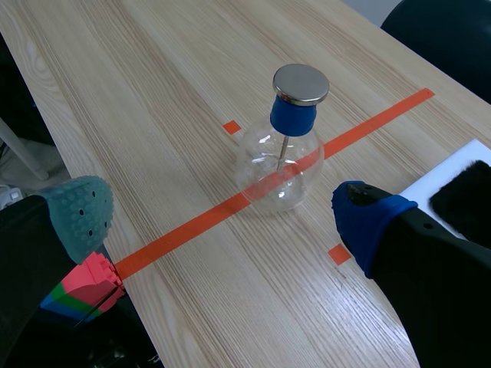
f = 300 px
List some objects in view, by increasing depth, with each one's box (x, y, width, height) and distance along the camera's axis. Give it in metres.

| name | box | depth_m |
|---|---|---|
| black fuzzy cloth | [430, 160, 61, 89] | 0.283 |
| clear glass bottle | [235, 64, 94, 147] | 0.284 |
| white board | [400, 140, 91, 98] | 0.290 |
| black chair | [381, 0, 110, 103] | 0.538 |

